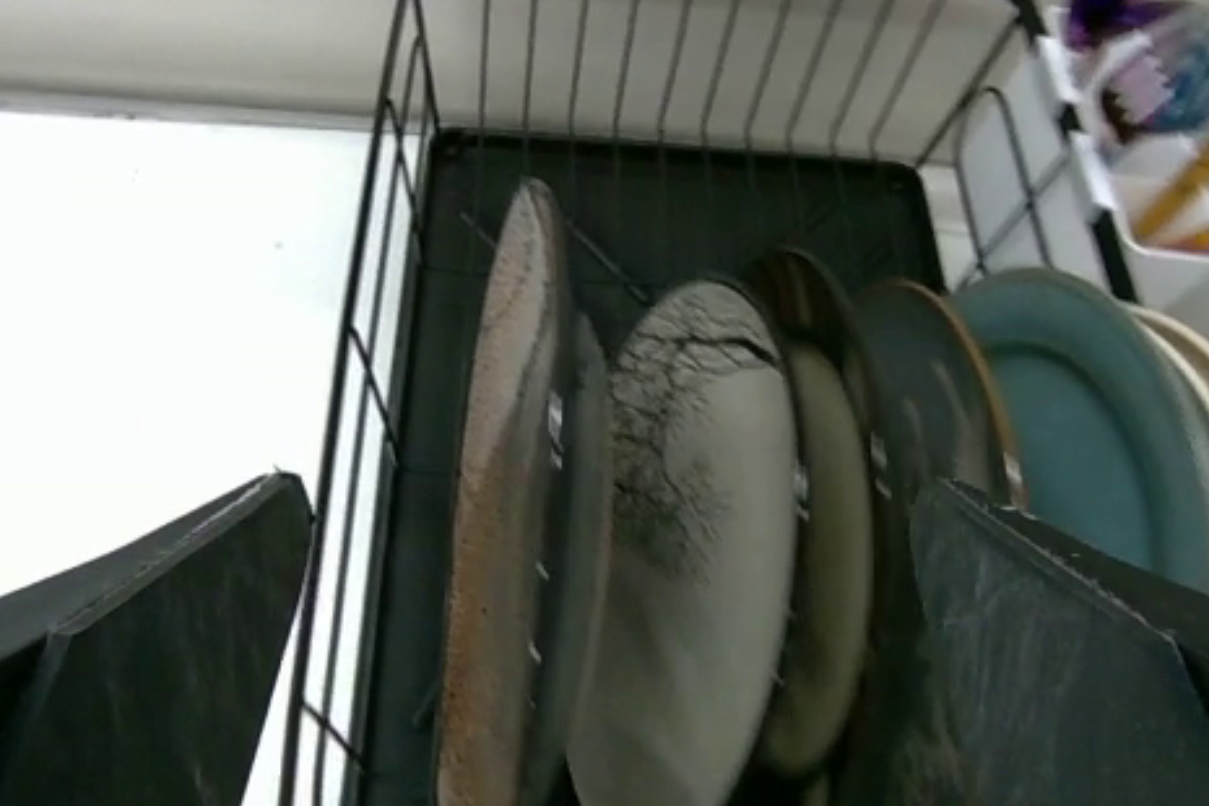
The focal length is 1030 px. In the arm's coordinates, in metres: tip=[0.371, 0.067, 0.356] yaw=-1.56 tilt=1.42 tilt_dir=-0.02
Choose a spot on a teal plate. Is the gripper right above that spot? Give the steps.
Teal plate: pixel (1114, 451)
Going straight down, the gripper lands at: (542, 699)
Gap right in the picture ≈ 0.188 m
Gap up in the picture ≈ 0.091 m
Picture right, in the arm's axes = (cos(yaw), sin(yaw)) = (cos(-1.56), sin(-1.56)) = (0.011, -1.000)
Picture up, in the arm's axes = (-sin(yaw), cos(yaw)) = (1.000, 0.011)
Move = gap right · picture right + gap up · picture up = 0.188 · (0.011, -1.000) + 0.091 · (1.000, 0.011) = (0.093, -0.187) m
Goal = tip + move = (0.371, 0.067) + (0.093, -0.187) = (0.464, -0.120) m
Distance to move = √(0.093² + (-0.187)²) = 0.209 m
Lined up (within 0.02 m)? 0.209 ≥ 0.02, so no
